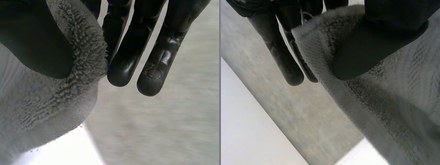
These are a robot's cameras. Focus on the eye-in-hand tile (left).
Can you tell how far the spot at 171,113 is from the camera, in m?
Depth: 0.628 meters.
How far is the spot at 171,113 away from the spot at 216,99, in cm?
Around 13.1 centimeters, point to point.
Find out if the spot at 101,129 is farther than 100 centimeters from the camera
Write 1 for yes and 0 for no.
0
